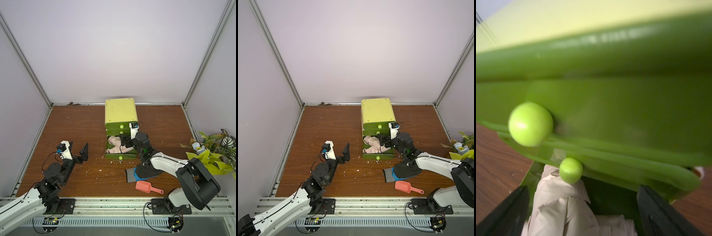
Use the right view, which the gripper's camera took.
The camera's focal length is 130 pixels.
Q: Compared with the jaws, is the pale pink umbrella at (562,208) on the left or the right?
A: Left
Q: Tell me the up/down offset of the pale pink umbrella at (562,208) relative to the end effector's line of sight in the wrist image. A rough figure will do.
A: 0.06m down
